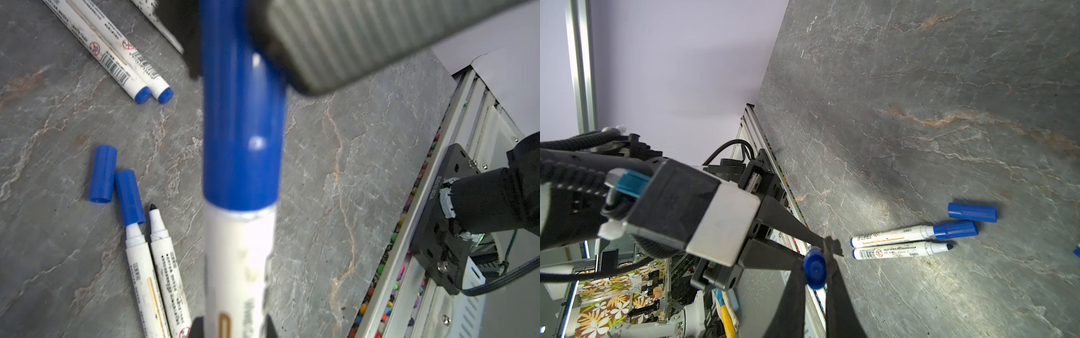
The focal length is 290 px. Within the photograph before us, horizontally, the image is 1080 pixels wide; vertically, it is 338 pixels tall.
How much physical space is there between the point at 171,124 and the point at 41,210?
0.341 feet

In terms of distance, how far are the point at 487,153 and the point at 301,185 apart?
37.8 centimetres

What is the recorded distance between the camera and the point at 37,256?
0.478 ft

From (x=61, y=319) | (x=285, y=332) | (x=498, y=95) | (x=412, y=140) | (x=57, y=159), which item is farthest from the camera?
(x=498, y=95)

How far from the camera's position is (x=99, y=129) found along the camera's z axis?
0.18 metres

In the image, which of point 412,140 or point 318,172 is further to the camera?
point 412,140

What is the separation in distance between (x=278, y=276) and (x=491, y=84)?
57.7cm

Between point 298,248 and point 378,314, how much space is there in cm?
10.3

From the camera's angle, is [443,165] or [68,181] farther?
[443,165]

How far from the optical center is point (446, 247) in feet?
1.14

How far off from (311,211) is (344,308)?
81 millimetres

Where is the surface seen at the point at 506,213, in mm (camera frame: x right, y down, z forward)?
(233, 43, 331)

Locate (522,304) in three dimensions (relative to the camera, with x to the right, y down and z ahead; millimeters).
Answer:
(311, 159, 415)

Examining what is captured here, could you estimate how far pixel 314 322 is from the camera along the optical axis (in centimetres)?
23.7

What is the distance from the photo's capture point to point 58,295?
0.15 meters

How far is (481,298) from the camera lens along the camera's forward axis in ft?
1.23

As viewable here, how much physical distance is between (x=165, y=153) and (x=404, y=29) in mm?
192

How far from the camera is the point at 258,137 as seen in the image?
0.04m

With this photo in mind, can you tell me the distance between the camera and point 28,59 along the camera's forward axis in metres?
0.17

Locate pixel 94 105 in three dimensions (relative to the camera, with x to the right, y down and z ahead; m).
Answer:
(-0.125, -0.042, 0.187)

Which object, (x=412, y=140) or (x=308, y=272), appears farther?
(x=412, y=140)

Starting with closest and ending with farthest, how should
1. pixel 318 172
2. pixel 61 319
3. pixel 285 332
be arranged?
pixel 61 319
pixel 285 332
pixel 318 172

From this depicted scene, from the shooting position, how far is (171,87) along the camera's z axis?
0.23 metres
